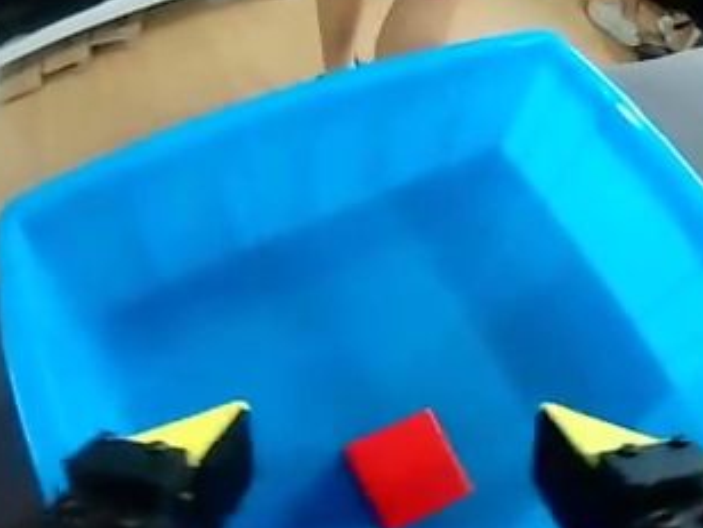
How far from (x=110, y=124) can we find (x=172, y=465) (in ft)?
4.283

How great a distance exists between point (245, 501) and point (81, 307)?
0.090 m

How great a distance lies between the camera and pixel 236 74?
1.259 meters

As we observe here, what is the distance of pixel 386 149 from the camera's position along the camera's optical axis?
185 millimetres

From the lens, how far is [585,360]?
18.1 cm

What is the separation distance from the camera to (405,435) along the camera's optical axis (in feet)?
0.446

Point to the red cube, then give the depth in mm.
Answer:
(409, 469), 131 mm

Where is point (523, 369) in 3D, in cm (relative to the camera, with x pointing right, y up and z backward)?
(6.7, -4.2, -17.9)

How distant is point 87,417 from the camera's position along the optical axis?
0.122m

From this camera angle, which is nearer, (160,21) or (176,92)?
(176,92)

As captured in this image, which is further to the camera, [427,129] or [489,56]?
[427,129]

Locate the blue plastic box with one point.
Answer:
(644,248)

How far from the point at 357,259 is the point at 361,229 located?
1.4 cm

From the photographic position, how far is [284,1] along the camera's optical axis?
1.447 m

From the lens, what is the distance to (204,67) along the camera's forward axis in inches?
49.95

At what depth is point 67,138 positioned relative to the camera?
112.3cm

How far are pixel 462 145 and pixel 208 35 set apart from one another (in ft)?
4.595

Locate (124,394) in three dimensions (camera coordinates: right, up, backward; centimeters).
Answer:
(-8.4, -4.9, -15.9)

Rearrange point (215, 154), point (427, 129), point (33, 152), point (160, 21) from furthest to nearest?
point (160, 21), point (33, 152), point (427, 129), point (215, 154)
